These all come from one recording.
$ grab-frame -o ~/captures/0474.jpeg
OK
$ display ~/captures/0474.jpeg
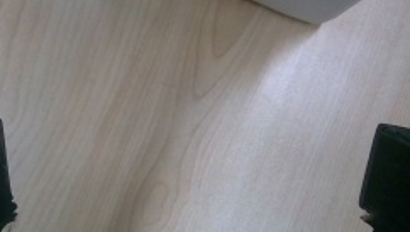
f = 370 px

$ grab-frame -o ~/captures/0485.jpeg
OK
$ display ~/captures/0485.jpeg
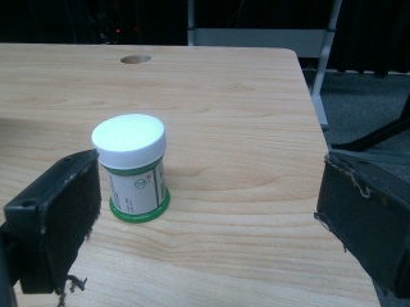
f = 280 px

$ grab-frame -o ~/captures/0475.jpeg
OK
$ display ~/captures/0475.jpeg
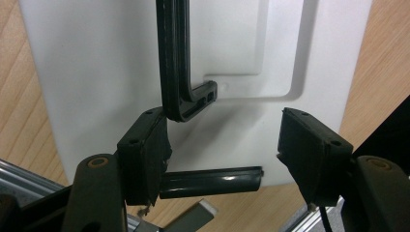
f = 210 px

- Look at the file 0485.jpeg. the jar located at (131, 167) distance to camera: 5.5 in
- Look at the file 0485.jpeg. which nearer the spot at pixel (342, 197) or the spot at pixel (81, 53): The spot at pixel (342, 197)
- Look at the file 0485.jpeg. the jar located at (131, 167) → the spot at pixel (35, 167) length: 4.6 in
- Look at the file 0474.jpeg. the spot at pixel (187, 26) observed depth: 9.0 in
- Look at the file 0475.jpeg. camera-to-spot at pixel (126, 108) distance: 4.6 in
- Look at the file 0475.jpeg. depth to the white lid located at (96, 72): 4.3 in
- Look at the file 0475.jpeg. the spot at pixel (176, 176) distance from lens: 5.3 in
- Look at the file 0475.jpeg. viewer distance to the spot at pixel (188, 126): 5.0 in
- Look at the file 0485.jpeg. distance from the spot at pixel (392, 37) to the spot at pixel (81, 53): 85.7 in
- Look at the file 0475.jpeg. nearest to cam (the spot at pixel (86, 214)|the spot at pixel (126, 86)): The spot at pixel (86, 214)
